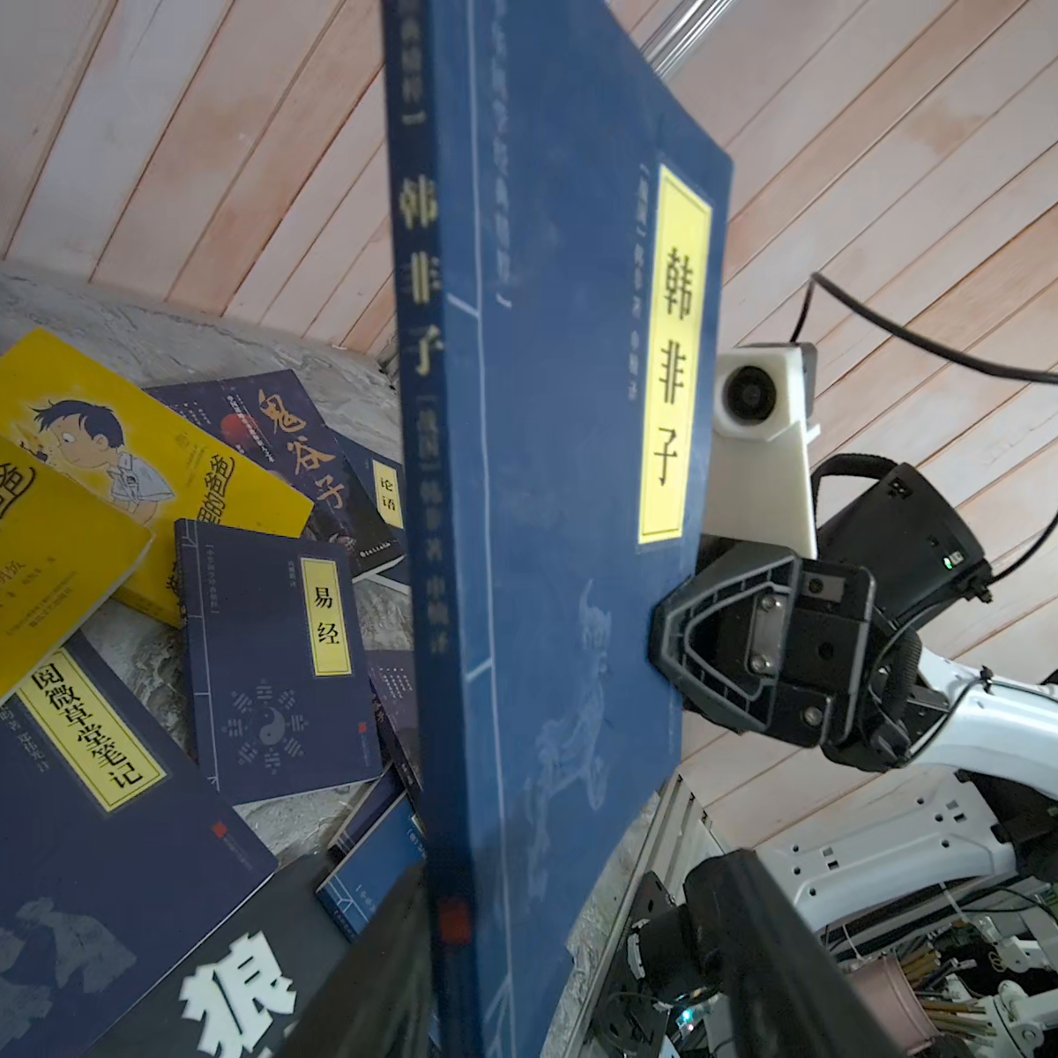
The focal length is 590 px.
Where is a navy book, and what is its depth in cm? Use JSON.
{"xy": [282, 696], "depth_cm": 41.1}
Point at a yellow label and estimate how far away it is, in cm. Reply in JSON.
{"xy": [681, 211], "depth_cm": 14.9}
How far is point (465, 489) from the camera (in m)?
0.082
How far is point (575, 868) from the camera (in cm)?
12.7
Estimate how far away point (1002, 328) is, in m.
0.676
